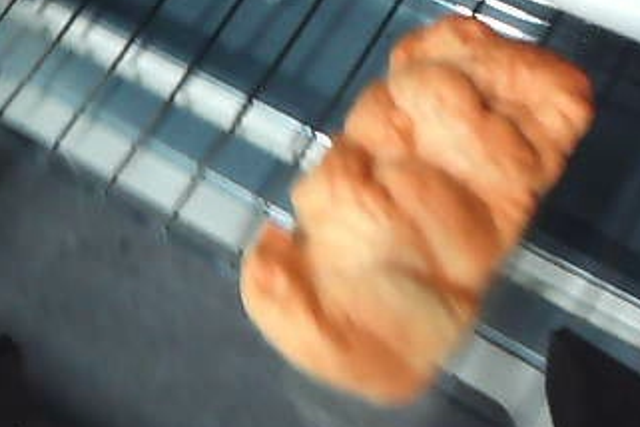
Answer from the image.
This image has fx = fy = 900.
**Question:** What is the lateral distance, with direction, from the gripper tips to the bread @ (417, 206)?
**Answer:** right 1.2 in

**Question:** gripper pushed 2 in where it points... still short of the bread @ (417, 206)? (Y/N)
**Answer:** Y

